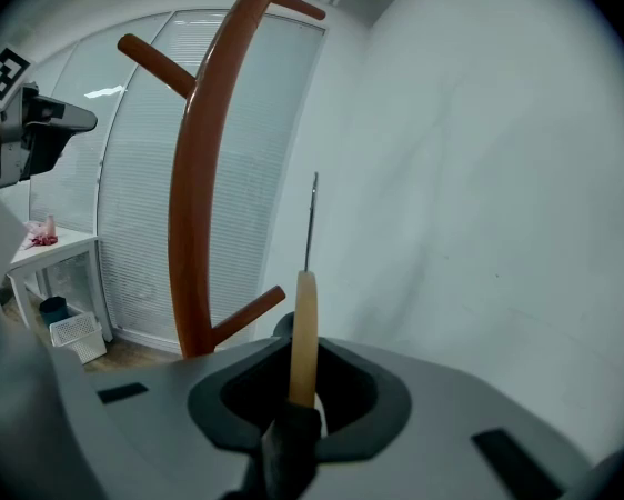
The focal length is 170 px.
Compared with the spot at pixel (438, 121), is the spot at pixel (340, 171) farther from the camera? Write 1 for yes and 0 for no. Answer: 1
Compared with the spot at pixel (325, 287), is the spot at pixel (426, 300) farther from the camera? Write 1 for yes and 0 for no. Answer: 0
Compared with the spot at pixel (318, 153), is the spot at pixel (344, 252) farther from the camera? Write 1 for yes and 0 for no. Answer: 0
